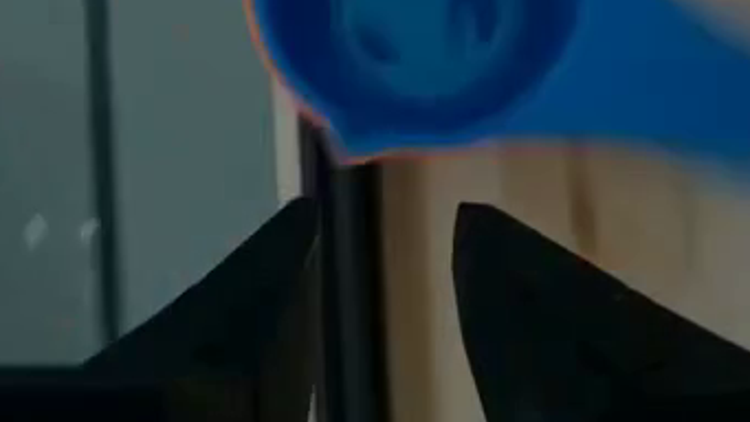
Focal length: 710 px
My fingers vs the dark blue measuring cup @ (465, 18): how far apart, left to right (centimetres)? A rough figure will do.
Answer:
right: 2 cm
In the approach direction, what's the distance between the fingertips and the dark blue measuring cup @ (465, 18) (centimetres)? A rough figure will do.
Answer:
approximately 8 cm
